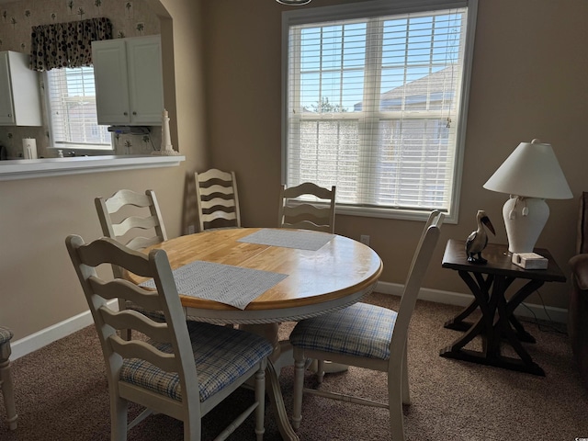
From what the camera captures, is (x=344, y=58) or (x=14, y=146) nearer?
(x=344, y=58)

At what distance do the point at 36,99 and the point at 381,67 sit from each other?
4.52m

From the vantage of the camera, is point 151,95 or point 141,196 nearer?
point 141,196

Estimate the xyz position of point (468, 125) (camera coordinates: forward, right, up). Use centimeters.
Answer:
(294, 128, 70)

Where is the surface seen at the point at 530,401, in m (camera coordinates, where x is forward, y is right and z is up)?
(1.99, 1.18, -0.90)

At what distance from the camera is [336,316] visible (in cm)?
175

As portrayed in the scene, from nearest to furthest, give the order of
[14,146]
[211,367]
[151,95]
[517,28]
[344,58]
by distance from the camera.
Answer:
[211,367] → [517,28] → [344,58] → [151,95] → [14,146]

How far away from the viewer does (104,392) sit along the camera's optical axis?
6.63 feet

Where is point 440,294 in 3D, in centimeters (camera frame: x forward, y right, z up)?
(320, 117, -59)

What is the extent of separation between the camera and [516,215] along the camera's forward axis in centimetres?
228

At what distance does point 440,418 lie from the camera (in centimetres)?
186

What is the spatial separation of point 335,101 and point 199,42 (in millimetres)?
1398

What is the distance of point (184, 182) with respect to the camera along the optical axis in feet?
11.7

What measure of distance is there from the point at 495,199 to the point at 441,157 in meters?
0.50

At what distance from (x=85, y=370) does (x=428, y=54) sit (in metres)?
3.09

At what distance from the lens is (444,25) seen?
2914mm

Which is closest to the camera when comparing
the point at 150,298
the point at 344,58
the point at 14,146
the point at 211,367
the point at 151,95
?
the point at 150,298

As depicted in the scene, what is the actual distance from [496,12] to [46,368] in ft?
11.9

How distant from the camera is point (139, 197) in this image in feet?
7.43

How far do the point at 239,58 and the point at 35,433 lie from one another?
10.2 ft

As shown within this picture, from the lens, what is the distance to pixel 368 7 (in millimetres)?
3086

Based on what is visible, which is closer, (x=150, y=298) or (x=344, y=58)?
(x=150, y=298)

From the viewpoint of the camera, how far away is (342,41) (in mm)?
3242
